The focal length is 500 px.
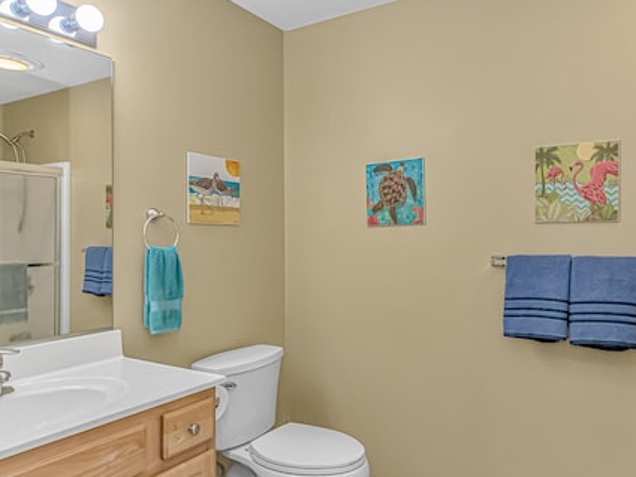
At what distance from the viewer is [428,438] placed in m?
2.36

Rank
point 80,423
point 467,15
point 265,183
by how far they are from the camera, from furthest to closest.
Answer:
point 265,183 > point 467,15 > point 80,423

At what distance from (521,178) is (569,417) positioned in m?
1.01

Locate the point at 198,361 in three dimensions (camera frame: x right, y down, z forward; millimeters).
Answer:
(-518, 540, 2318)

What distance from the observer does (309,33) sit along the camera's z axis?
272 cm

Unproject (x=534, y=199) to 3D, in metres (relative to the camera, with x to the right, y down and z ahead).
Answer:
(0.92, -0.16, 2.04)

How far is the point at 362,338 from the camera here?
2.57m

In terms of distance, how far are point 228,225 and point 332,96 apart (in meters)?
0.87

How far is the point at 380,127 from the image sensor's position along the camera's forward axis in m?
2.49

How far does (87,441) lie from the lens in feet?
4.47

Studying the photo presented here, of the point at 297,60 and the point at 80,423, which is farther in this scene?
the point at 297,60

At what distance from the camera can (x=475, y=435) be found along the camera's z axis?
7.27 feet

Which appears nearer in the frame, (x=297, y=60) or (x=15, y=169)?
(x=15, y=169)

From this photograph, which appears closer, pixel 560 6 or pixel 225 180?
pixel 560 6

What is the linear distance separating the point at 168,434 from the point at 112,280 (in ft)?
2.38

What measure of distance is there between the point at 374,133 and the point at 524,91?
0.75m

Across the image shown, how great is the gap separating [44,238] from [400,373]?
1.60 metres

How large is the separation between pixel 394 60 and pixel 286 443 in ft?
5.95

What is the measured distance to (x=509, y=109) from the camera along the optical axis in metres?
2.11

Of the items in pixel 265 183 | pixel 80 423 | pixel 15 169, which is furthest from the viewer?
pixel 265 183

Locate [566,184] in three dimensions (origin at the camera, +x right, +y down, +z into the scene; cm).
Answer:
(102, -22, 196)

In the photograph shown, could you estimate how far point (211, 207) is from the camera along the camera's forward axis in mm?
2392

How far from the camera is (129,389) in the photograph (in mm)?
1618
